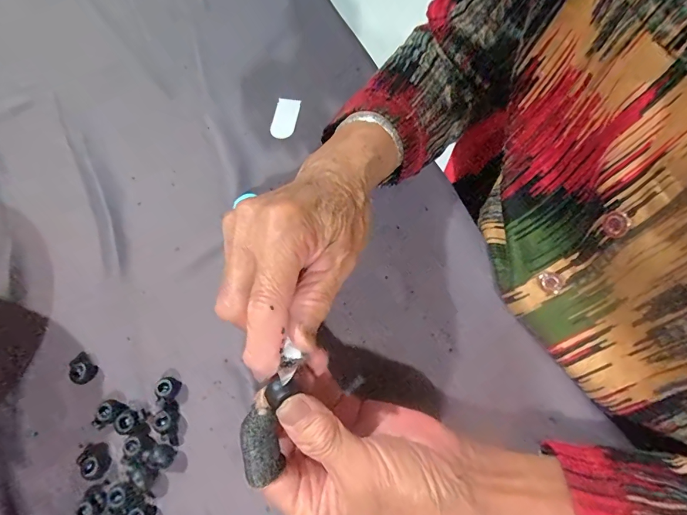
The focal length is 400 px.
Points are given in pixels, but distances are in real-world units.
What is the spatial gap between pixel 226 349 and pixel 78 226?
17.8cm

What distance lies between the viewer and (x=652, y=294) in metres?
0.217

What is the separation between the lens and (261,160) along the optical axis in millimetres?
375

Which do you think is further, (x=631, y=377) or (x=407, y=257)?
(x=407, y=257)

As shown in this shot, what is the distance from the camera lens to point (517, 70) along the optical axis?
278 millimetres

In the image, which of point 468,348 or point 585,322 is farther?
point 468,348

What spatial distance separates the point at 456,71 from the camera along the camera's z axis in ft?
1.102

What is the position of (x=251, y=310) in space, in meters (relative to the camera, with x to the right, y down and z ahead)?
(-0.043, 0.024, 0.184)

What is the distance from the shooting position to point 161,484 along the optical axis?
0.856 ft

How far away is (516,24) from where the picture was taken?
28.2 centimetres

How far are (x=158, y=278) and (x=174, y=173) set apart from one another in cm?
10.2

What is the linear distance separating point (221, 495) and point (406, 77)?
0.333 m

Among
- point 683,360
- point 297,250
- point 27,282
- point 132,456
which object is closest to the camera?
point 297,250

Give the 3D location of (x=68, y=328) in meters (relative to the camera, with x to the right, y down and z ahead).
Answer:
(-0.210, 0.054, 0.306)

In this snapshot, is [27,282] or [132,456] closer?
[132,456]

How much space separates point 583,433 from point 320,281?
211mm

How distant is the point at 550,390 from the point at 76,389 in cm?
33.8

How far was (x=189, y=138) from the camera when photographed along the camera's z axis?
1.251ft

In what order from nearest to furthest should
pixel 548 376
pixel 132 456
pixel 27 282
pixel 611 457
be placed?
pixel 611 457, pixel 132 456, pixel 548 376, pixel 27 282

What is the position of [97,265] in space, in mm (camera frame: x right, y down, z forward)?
(-204, 7, 332)

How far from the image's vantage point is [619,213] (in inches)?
8.72

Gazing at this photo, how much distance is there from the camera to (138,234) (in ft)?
1.116

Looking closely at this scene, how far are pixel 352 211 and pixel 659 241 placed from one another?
0.518 ft
